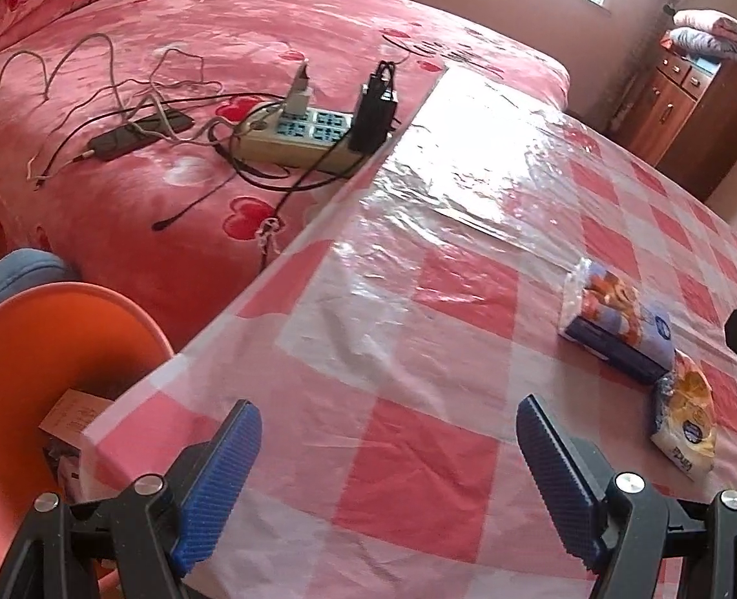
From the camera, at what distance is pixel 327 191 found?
0.379 meters

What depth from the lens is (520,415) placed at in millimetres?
111

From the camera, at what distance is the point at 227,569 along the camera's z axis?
0.104 m

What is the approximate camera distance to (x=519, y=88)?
77.3 centimetres

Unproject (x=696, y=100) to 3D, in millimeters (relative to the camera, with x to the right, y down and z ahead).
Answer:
(1307, -809, 1026)

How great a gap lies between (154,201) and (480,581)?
1.242ft

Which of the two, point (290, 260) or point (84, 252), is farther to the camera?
point (84, 252)

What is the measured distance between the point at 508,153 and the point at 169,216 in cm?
31.2

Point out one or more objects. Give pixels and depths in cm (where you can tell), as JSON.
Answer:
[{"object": "cardboard box", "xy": [75, 414], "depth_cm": 26.2}, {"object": "orange bin", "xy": [0, 395]}]

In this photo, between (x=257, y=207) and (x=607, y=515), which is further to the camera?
(x=257, y=207)

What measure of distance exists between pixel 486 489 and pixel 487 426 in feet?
0.094

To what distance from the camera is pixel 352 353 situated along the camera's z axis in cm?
16.8

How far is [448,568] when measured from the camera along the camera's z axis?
119 millimetres

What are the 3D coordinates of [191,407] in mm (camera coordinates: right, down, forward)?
(-71, 43, 144)

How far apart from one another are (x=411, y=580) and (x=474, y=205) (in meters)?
0.227

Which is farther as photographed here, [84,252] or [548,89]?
[548,89]

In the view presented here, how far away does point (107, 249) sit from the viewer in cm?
32.2

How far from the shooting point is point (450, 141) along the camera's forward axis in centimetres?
31.2
